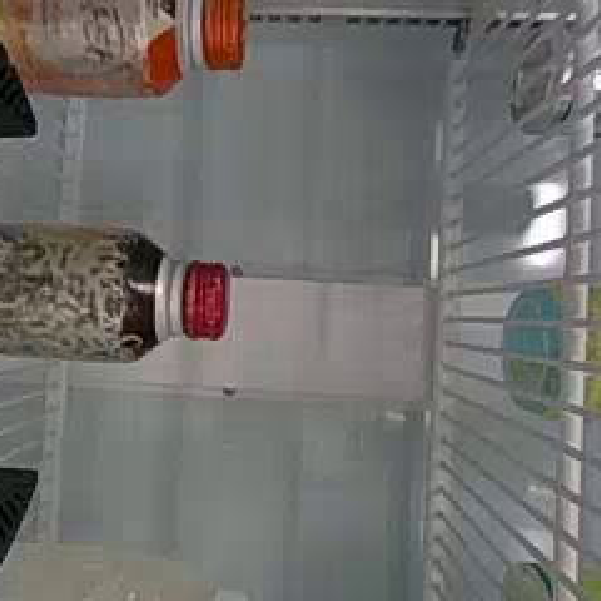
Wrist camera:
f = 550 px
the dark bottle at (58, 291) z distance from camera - 9 in
